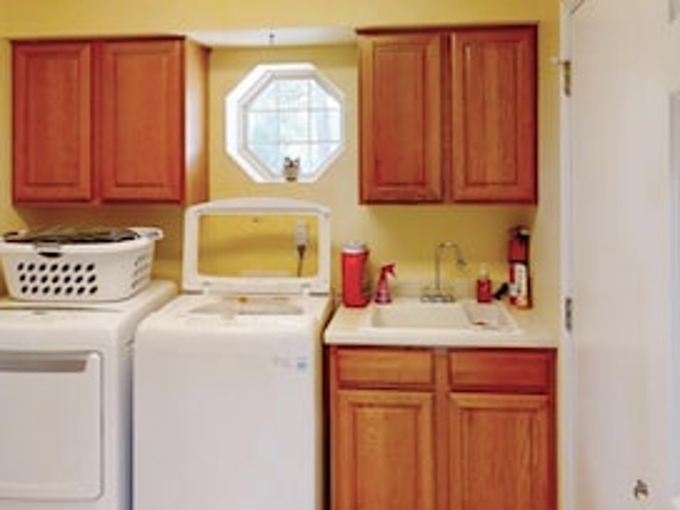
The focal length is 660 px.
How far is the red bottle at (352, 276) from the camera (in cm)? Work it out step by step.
Endpoints: (354, 245), (355, 308)
True size ≈ 27.1 cm
Size in the image = √((355 - 354)² + (308 - 245)²) = 63 px
Distance = focal length × true size / size in the image = 660 × 27.1 / 63 = 283.9 cm
